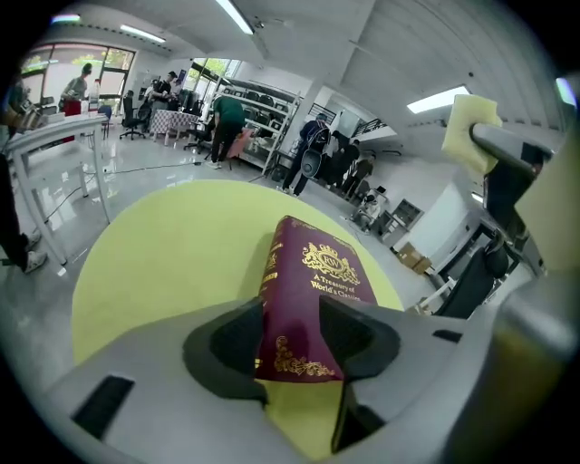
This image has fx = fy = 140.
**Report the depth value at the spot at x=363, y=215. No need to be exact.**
roughly 321 centimetres

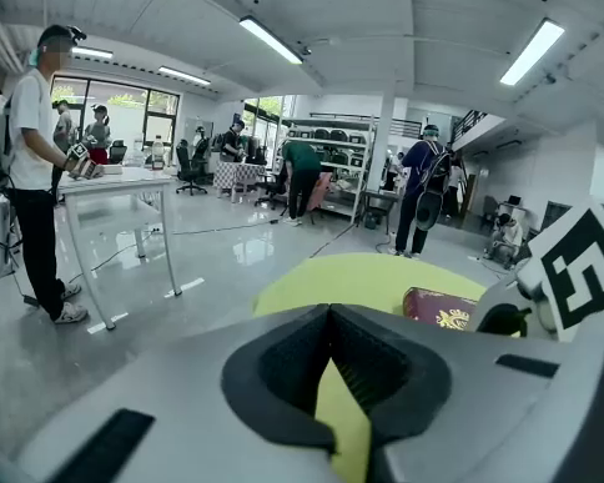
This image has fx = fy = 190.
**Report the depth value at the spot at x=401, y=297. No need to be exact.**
roughly 35 centimetres

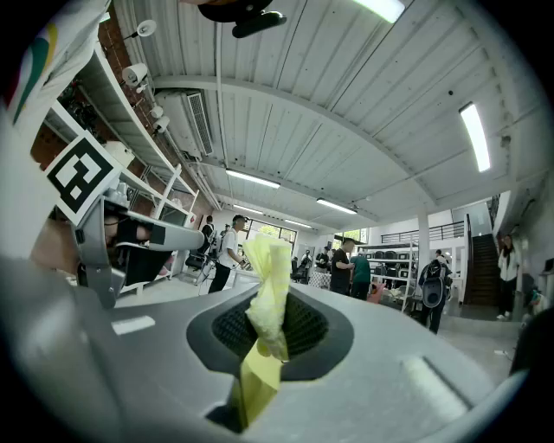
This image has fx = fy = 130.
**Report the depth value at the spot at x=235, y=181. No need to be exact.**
roughly 365 centimetres

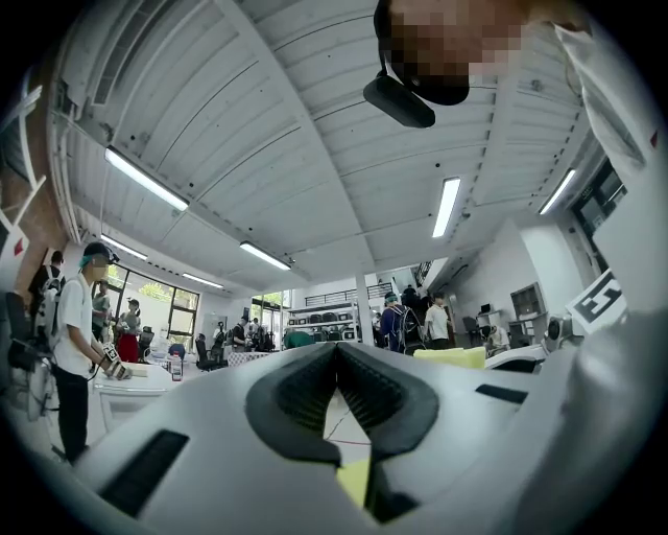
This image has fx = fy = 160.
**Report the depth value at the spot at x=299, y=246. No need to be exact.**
roughly 302 centimetres

